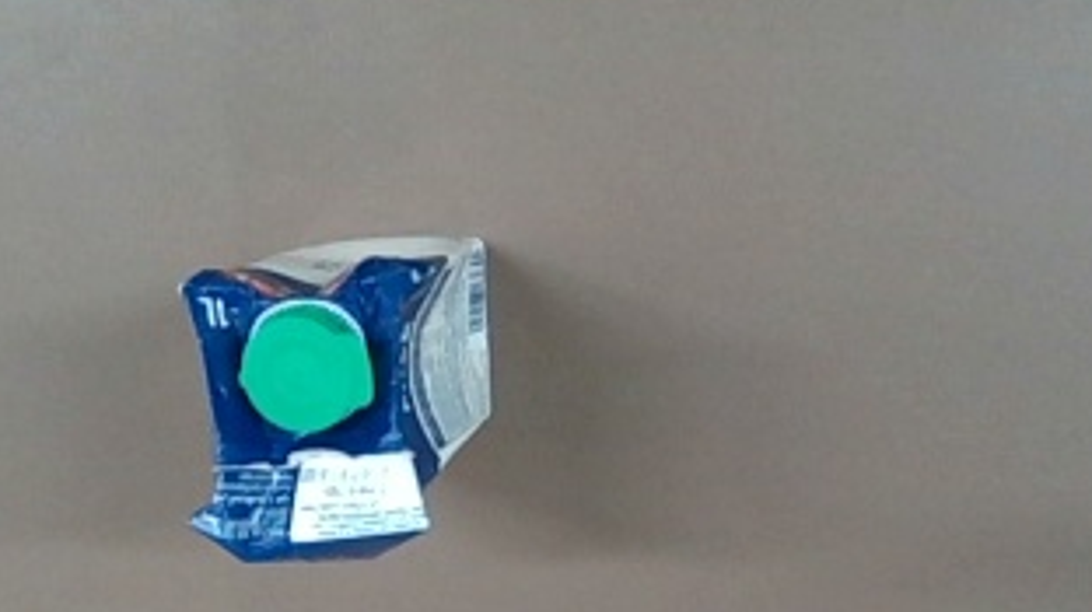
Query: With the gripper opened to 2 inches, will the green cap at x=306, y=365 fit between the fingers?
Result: Yes.
